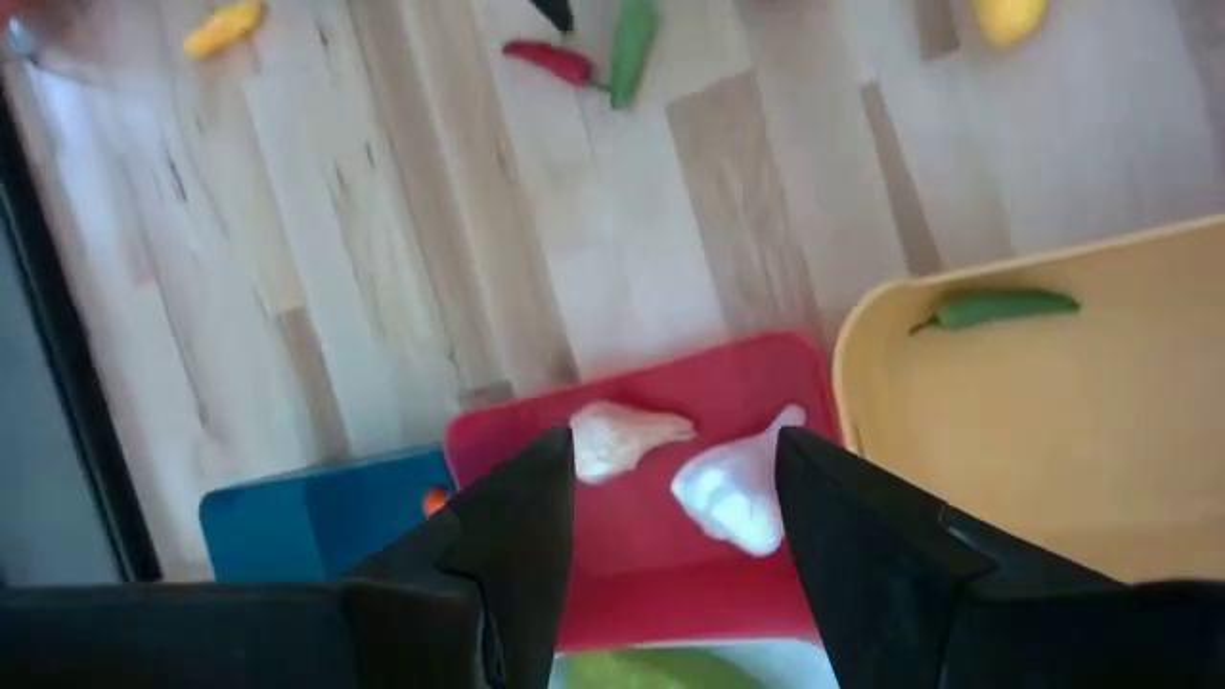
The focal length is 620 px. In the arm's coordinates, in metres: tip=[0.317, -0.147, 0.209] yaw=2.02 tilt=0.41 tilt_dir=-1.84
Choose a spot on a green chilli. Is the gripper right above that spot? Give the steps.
Green chilli: pixel (996, 305)
Where the gripper would land: (773, 355)
Offset right in the image ≈ 0.094 m
Offset up in the image ≈ 0.026 m
Image right, in the arm's axes = (cos(yaw), sin(yaw)) = (cos(2.02), sin(2.02)) = (-0.434, 0.901)
Image up, in the arm's axes = (-sin(yaw), cos(yaw)) = (-0.901, -0.434)
Move = offset right × image right + offset up × image up = 0.094 × (-0.434, 0.901) + 0.026 × (-0.901, -0.434) = (-0.064, 0.073) m
New position = tip + move = (0.317, -0.147) + (-0.064, 0.073) = (0.253, -0.074) m
Distance to move = √((-0.064)² + 0.073²) = 0.097 m
Lined up (within 0.02 m)? 0.097 ≥ 0.02, so no
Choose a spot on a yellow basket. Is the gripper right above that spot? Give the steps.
Yellow basket: pixel (1130, 305)
Where the gripper would land: (773, 355)
Offset right in the image ≈ 0.146 m
Offset up in the image ≈ 0.025 m
Image right, in the arm's axes = (cos(yaw), sin(yaw)) = (cos(2.02), sin(2.02)) = (-0.434, 0.901)
Image up, in the arm's axes = (-sin(yaw), cos(yaw)) = (-0.901, -0.434)
Move = offset right × image right + offset up × image up = 0.146 × (-0.434, 0.901) + 0.025 × (-0.901, -0.434) = (-0.086, 0.121) m
New position = tip + move = (0.317, -0.147) + (-0.086, 0.121) = (0.231, -0.026) m
Distance to move = √((-0.086)² + 0.121²) = 0.148 m
Lined up (within 0.02 m)? 0.148 ≥ 0.02, so no
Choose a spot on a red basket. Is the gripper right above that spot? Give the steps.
Red basket: pixel (632, 500)
Where the gripper would land: (773, 355)
Offset right in the image ≈ -0.076 m
Offset up in the image ≈ -0.084 m
Image right, in the arm's axes = (cos(yaw), sin(yaw)) = (cos(2.02), sin(2.02)) = (-0.434, 0.901)
Image up, in the arm's axes = (-sin(yaw), cos(yaw)) = (-0.901, -0.434)
Move = offset right × image right + offset up × image up = -0.076 × (-0.434, 0.901) + (-0.084) × (-0.901, -0.434) = (0.109, -0.032) m
New position = tip + move = (0.317, -0.147) + (0.109, -0.032) = (0.426, -0.179) m
Distance to move = √(0.109² + (-0.032)²) = 0.114 m
Lined up (within 0.02 m)? 0.114 ≥ 0.02, so no
